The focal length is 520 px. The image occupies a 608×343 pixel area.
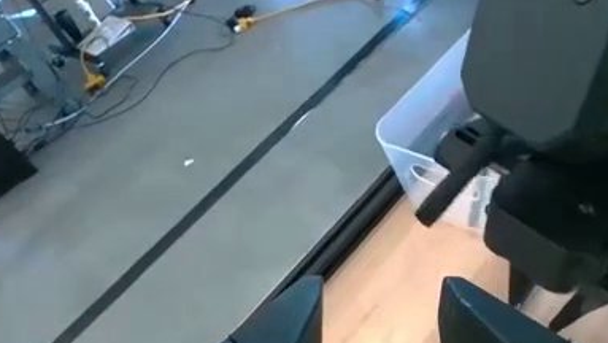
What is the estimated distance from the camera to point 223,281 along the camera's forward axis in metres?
1.701

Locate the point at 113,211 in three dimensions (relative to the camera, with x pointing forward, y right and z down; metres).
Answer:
(2.204, -0.795, 0.173)

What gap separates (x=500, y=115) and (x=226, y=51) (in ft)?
9.284

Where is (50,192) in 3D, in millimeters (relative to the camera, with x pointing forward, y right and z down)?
(2490, -1189, 105)

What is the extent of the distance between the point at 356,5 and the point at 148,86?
121.1 cm

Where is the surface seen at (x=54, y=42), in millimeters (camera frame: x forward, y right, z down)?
(3333, -1528, -790)

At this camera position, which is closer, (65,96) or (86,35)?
(65,96)

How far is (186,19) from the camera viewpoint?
3.406m

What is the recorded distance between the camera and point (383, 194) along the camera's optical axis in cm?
45.3

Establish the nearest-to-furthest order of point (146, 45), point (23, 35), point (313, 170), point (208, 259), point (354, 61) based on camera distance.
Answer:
point (208, 259) → point (313, 170) → point (354, 61) → point (23, 35) → point (146, 45)

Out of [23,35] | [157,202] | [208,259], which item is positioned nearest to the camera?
[208,259]

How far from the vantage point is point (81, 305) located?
185.8 centimetres

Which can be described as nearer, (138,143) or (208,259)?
(208,259)

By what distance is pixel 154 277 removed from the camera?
1834 mm

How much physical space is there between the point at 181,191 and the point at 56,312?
638mm

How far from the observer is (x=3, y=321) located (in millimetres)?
1945

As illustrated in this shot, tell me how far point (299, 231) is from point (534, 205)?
1549 millimetres

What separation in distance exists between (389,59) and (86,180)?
1.498m

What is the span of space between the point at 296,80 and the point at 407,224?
2.062 metres

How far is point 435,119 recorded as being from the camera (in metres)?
0.462

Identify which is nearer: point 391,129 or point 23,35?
point 391,129

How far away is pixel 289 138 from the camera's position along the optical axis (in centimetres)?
214.7

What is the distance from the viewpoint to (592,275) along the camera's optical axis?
0.206 metres
